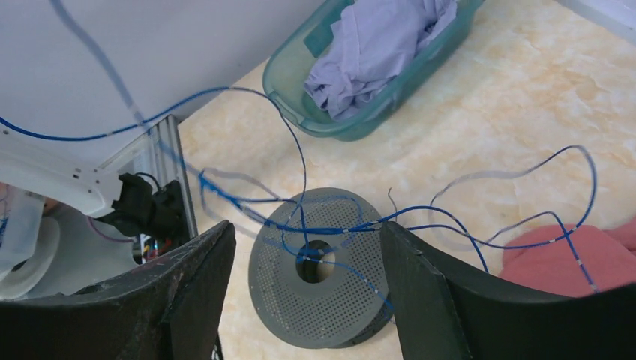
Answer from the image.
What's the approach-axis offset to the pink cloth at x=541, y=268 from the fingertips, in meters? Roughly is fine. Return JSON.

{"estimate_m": 0.06}

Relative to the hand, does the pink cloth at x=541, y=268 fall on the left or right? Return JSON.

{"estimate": "right"}

